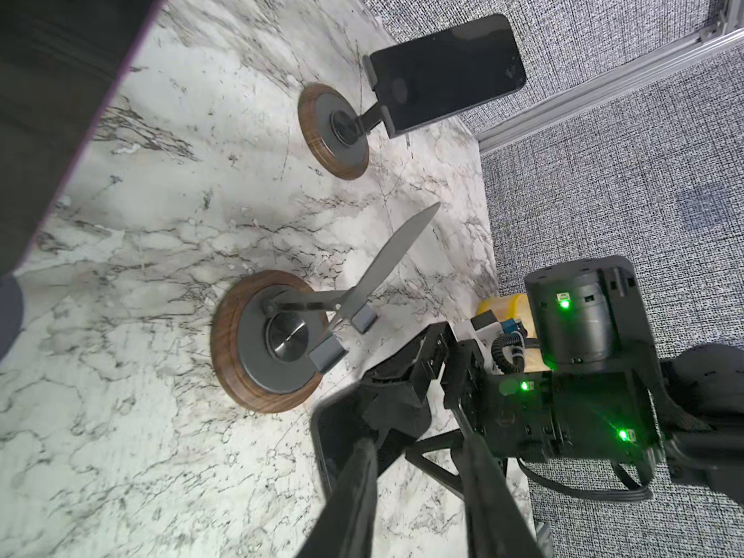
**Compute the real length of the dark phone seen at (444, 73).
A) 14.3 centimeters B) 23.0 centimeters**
A) 14.3 centimeters

